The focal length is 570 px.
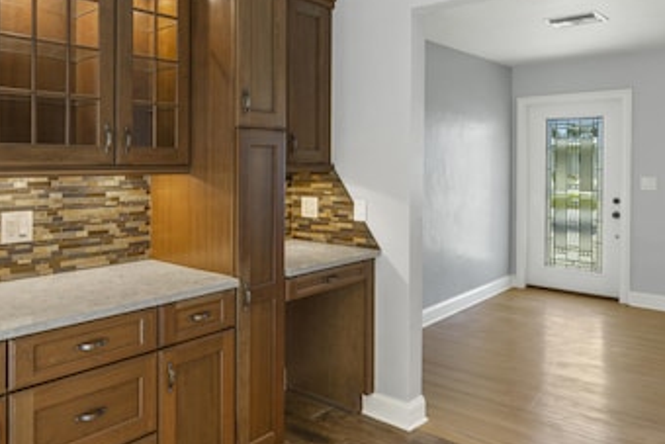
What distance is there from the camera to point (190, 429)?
2.34 meters

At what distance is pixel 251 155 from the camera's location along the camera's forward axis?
8.25 feet

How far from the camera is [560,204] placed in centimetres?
663

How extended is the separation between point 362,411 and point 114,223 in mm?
1808

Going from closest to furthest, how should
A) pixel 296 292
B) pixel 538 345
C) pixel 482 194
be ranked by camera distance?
1. pixel 296 292
2. pixel 538 345
3. pixel 482 194

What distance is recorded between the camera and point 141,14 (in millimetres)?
2327

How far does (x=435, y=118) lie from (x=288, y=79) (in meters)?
2.40

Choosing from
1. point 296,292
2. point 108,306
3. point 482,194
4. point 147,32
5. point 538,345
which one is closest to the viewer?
point 108,306

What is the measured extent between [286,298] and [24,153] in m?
1.38

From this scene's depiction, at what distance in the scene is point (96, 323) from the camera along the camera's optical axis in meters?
1.94

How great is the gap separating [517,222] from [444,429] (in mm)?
3929

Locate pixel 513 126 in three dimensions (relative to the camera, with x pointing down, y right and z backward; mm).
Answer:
(-1109, 2015, -6698)

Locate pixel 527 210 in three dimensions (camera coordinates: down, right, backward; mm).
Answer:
(-155, 2146, -6719)

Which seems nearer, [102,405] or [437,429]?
[102,405]

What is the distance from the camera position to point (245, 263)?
251 centimetres

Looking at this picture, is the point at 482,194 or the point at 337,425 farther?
the point at 482,194

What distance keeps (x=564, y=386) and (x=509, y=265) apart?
2925 millimetres

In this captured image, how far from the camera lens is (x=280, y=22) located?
2.61 meters

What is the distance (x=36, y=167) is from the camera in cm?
201

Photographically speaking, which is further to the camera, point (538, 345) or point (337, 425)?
point (538, 345)

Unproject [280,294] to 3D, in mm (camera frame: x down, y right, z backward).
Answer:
(340, -260, -2736)

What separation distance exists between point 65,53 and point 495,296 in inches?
208

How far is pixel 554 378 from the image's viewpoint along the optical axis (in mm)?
4105
